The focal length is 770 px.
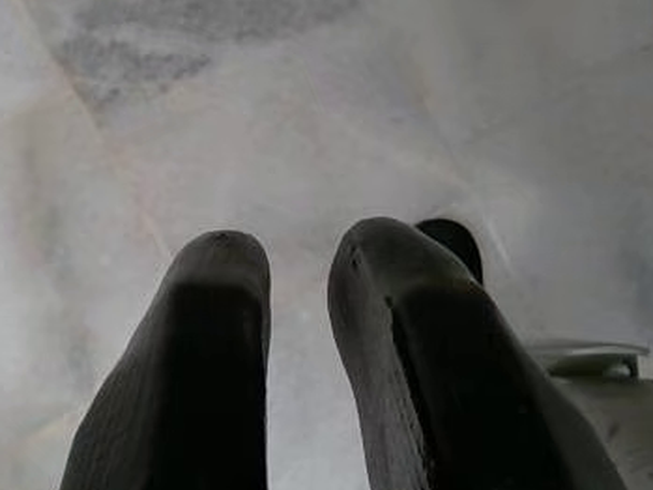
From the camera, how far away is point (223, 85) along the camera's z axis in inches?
25.18

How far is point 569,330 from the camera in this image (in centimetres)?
65.4

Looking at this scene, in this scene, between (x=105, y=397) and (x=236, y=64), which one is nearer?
(x=105, y=397)

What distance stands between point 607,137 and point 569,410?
0.616 metres

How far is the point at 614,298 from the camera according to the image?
25.63 inches

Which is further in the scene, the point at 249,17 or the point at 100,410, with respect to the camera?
the point at 249,17

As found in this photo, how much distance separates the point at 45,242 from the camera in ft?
2.145

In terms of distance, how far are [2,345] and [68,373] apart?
6.5 cm

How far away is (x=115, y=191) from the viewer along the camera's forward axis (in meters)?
0.649

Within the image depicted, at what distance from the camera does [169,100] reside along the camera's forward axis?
64.1cm

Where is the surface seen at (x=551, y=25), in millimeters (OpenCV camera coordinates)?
(183, -181, 636)

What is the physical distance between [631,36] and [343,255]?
0.617 metres

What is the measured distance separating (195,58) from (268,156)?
0.105 meters

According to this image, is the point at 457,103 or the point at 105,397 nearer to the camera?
the point at 105,397

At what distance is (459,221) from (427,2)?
0.604 ft

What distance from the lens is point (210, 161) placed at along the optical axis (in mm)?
645

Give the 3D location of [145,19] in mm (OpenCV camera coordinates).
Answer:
(-157, -195, 635)

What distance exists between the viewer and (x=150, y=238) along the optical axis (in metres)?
0.652

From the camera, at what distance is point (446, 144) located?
64.3cm

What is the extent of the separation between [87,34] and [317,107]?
21.1cm

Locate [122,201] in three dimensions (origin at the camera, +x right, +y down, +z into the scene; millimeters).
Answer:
(-178, -38, 650)
